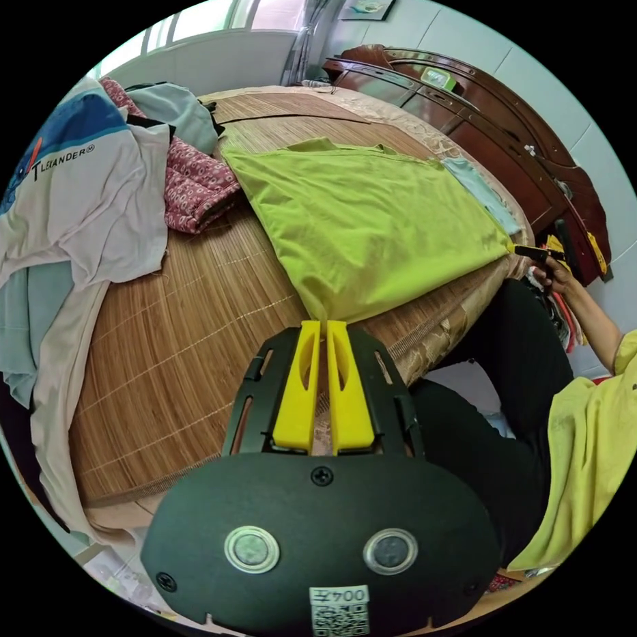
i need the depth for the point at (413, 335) 261 millimetres.
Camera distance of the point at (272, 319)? 232 millimetres.
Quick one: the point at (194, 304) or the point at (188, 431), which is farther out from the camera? The point at (194, 304).
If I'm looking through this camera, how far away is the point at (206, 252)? 253 millimetres.
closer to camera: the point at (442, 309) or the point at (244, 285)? The point at (244, 285).
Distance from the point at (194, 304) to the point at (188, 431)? 157 millimetres.
